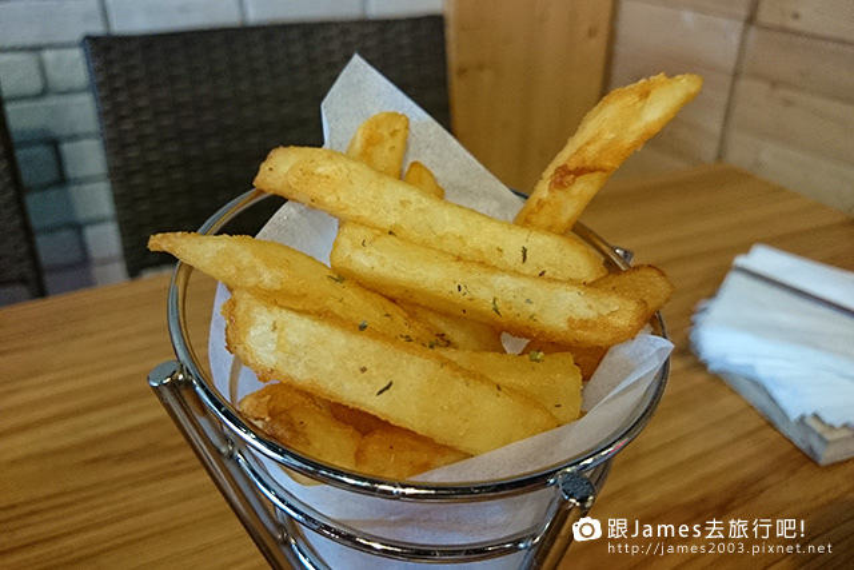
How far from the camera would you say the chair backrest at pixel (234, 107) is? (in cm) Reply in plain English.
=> The chair backrest at pixel (234, 107) is at a depth of 108.1cm.
